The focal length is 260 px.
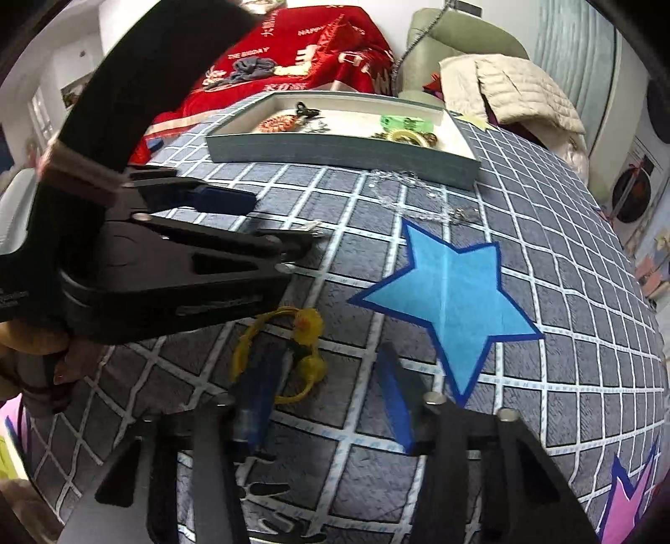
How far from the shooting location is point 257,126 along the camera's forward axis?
1.030 feet

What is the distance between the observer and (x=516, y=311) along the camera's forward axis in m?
0.14

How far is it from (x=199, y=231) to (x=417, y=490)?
0.490 ft

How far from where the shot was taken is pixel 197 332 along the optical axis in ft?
0.44

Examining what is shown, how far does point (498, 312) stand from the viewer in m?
0.14

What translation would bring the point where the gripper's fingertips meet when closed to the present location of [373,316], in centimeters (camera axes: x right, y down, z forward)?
(2.4, -2.0, 1.3)

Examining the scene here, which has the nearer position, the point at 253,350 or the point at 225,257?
the point at 225,257

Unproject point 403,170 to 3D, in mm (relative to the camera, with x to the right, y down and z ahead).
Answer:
(72, -111, 223)

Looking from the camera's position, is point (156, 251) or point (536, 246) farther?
point (536, 246)

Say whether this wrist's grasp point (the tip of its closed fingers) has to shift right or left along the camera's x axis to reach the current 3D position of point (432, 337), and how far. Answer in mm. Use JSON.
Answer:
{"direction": "right", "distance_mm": 57}

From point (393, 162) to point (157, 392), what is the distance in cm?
25.9

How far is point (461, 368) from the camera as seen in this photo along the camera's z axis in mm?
122

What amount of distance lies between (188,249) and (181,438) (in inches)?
2.48

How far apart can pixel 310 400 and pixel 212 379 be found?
0.174ft

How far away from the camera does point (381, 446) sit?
0.10 metres

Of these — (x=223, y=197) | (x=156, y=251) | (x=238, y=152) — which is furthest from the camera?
(x=238, y=152)

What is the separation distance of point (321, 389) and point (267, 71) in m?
1.58

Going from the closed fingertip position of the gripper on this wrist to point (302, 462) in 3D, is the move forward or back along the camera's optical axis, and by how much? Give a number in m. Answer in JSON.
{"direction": "back", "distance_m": 0.033}

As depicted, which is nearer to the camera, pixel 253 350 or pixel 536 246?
pixel 253 350

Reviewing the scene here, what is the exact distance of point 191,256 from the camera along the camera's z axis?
0.08 meters

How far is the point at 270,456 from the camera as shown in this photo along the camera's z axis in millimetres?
98

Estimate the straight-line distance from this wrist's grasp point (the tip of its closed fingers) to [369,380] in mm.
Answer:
24

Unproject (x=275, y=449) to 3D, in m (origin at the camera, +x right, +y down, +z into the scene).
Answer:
(-0.024, 0.075, 0.100)

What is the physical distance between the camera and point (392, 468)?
9.3 centimetres

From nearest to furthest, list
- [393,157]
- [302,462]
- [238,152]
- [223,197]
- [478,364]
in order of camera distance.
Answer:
[302,462] < [478,364] < [223,197] < [393,157] < [238,152]

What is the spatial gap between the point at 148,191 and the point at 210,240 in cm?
6.3

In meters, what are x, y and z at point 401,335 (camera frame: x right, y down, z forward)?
(0.040, 0.027, 0.135)
